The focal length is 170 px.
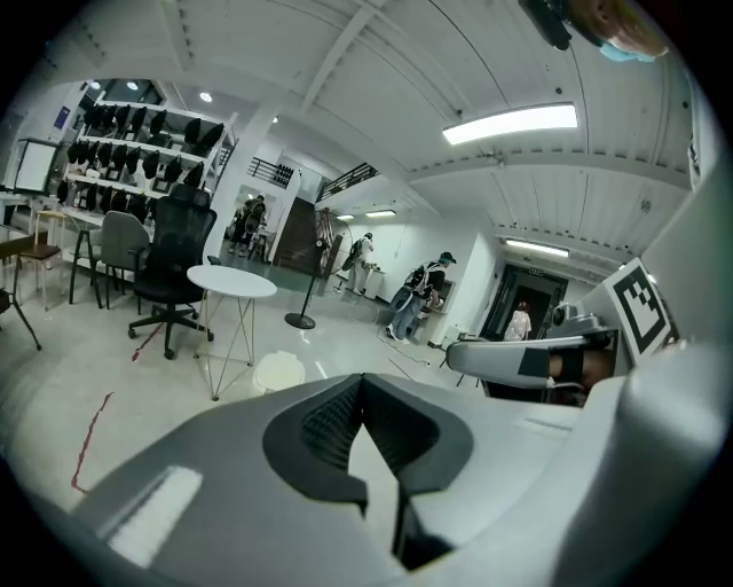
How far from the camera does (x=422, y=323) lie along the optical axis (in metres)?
3.017

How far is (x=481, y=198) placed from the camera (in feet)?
8.433

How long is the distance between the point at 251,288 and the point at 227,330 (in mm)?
957

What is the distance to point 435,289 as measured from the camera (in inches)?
108.15

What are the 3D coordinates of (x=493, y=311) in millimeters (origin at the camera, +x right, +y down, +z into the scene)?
(4145, 664, 4713)

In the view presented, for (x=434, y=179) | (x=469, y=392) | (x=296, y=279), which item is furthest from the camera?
(x=296, y=279)

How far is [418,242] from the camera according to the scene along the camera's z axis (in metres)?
3.960

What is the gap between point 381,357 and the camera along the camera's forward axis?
2.099 meters

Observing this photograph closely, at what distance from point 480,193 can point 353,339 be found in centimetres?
322.0

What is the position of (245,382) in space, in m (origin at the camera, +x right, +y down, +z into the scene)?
(-0.776, 0.610, 0.936)

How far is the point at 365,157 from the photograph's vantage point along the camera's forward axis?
2353 millimetres

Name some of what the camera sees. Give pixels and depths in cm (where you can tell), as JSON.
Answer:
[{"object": "black office chair", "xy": [173, 263]}, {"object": "round white table", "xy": [230, 281], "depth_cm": 76.5}]

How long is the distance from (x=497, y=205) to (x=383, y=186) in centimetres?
242.6

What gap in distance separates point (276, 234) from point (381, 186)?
105.20 inches

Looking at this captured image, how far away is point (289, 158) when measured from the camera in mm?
7167

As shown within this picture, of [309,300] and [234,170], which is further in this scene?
[309,300]

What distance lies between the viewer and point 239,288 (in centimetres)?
73.2

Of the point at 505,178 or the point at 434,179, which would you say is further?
the point at 434,179
